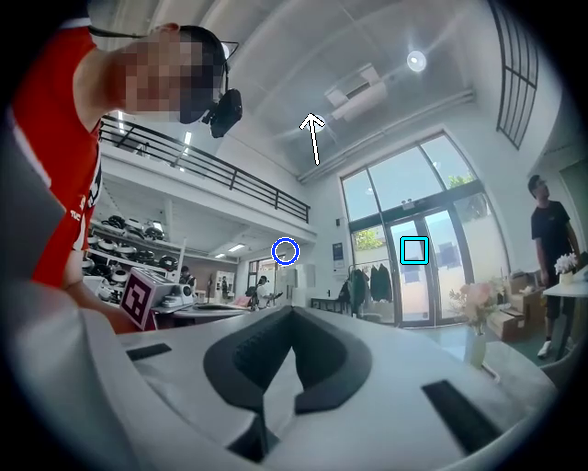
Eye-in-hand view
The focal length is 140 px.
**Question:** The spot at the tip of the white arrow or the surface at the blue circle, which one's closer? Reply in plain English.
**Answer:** Should be the spot at the tip of the white arrow.

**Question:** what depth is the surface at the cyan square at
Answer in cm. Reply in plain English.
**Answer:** Roughly 270 cm.

